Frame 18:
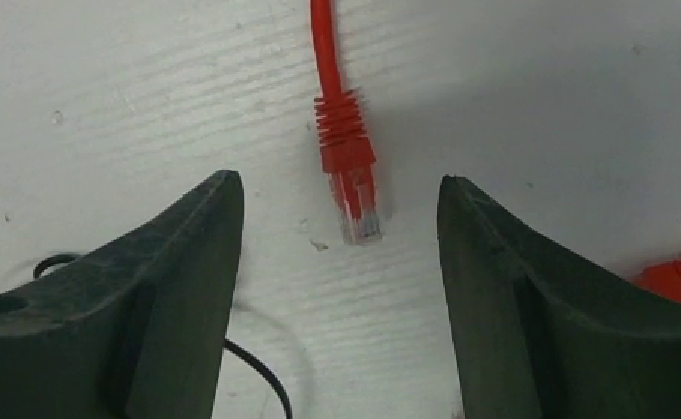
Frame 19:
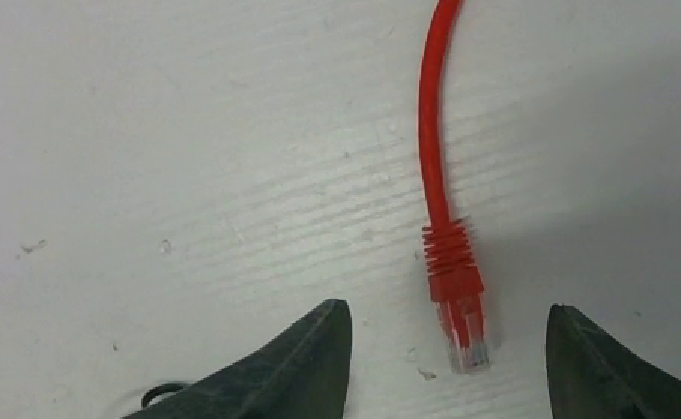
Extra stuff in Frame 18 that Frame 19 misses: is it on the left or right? right
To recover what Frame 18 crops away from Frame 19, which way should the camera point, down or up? up
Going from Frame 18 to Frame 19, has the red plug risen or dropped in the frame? dropped
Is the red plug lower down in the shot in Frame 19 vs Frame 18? yes
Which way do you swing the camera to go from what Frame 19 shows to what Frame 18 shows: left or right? right
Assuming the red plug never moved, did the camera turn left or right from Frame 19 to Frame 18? right
